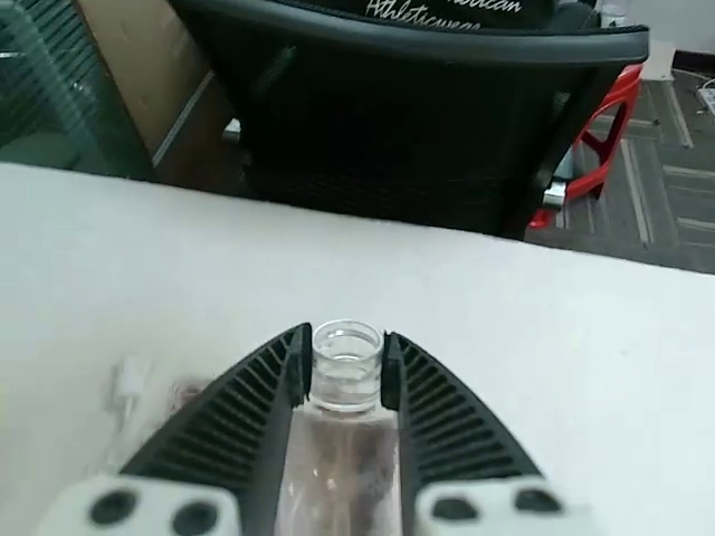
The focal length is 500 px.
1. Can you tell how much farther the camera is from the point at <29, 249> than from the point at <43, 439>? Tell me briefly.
The point at <29, 249> is farther by 10.6 cm.
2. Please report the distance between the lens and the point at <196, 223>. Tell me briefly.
Estimated at 51.4 cm.
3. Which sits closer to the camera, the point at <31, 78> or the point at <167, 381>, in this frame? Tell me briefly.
The point at <167, 381> is nearer.
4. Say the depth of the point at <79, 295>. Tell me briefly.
Its depth is about 46.3 cm.
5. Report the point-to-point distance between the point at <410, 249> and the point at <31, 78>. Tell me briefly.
Looks like 99.3 cm.
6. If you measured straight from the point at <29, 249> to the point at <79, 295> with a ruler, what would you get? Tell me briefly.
Approximately 8.5 cm.
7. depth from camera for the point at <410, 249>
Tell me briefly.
Around 49.5 cm.
